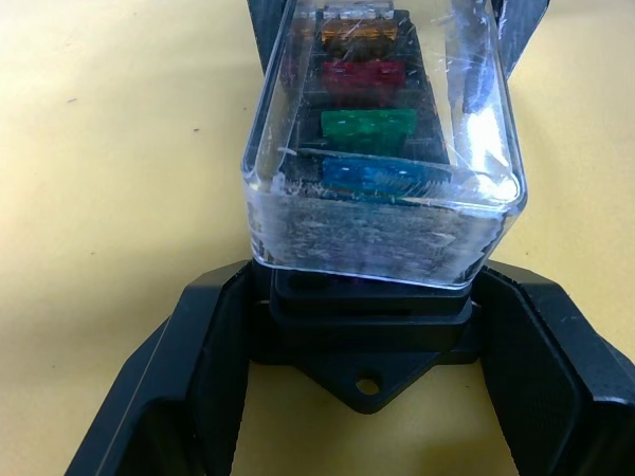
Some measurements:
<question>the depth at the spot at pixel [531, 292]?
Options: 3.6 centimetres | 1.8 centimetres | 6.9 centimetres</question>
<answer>6.9 centimetres</answer>
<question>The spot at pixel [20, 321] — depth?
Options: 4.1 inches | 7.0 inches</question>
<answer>4.1 inches</answer>
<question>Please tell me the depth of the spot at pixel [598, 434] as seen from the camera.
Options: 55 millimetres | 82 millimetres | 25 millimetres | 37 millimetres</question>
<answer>55 millimetres</answer>
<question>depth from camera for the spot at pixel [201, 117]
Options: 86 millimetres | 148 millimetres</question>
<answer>148 millimetres</answer>
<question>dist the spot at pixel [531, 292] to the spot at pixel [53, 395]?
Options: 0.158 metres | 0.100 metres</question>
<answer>0.100 metres</answer>
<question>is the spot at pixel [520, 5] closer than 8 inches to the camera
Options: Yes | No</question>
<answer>Yes</answer>
